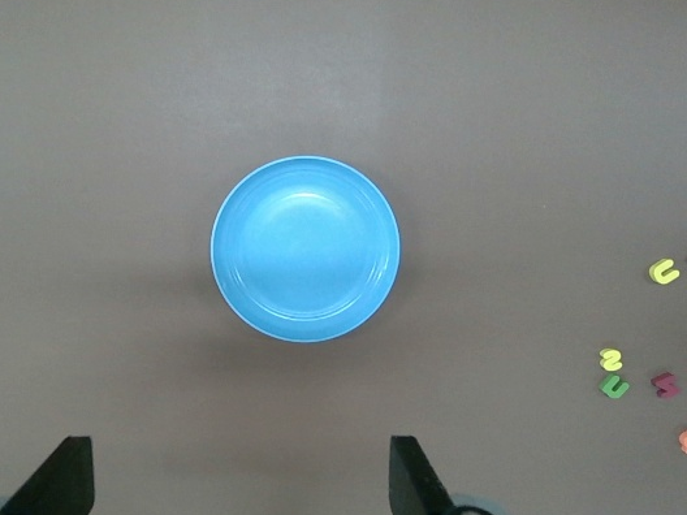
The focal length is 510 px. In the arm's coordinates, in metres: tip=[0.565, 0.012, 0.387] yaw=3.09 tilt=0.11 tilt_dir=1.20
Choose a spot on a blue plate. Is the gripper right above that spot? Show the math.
Blue plate: at (303, 241)
Where the gripper would land: (278, 244)
Gap right in the picture ≈ 0.028 m
Gap up in the picture ≈ 0.002 m
Picture right, in the arm's axes = (cos(yaw), sin(yaw)) = (cos(3.09), sin(3.09)) = (-0.999, 0.052)
Picture up, in the arm's axes = (-sin(yaw), cos(yaw)) = (-0.052, -0.999)
Move = gap right × picture right + gap up × picture up = 0.028 × (-0.999, 0.052) + 0.002 × (-0.052, -0.999) = (-0.028, -0.001) m
New position = tip + move = (0.565, 0.012) + (-0.028, -0.001) = (0.537, 0.011) m
Distance to move = √((-0.028)² + (-0.001)²) = 0.028 m
Lined up (within 0.02 m)? 0.028 ≥ 0.02, so no
